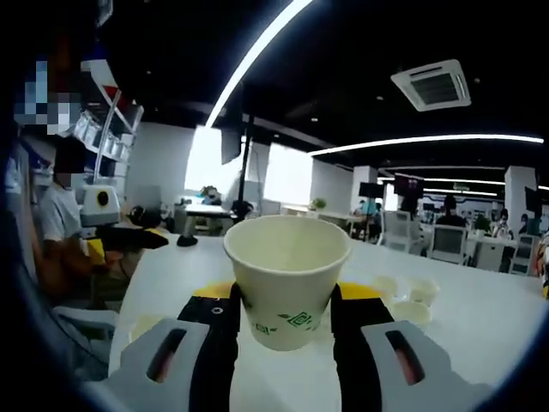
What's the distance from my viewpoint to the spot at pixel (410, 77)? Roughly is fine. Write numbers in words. One hundred thirty-one centimetres
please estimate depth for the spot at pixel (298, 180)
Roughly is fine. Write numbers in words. Six hundred two centimetres
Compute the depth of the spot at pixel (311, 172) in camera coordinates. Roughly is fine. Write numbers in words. Six hundred fourteen centimetres
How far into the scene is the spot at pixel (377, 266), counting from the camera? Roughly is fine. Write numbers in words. Sixty-one centimetres
